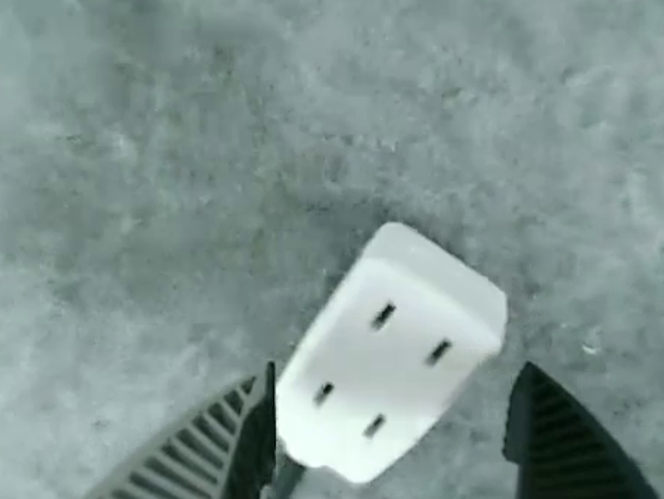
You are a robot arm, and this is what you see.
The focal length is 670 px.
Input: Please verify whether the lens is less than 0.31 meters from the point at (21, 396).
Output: yes
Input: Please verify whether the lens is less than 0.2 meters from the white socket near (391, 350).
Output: yes
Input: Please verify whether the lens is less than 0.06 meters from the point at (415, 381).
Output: no
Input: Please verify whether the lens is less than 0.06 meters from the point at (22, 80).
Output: no
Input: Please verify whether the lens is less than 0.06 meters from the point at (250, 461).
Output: no
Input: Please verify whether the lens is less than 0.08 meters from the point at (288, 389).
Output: no
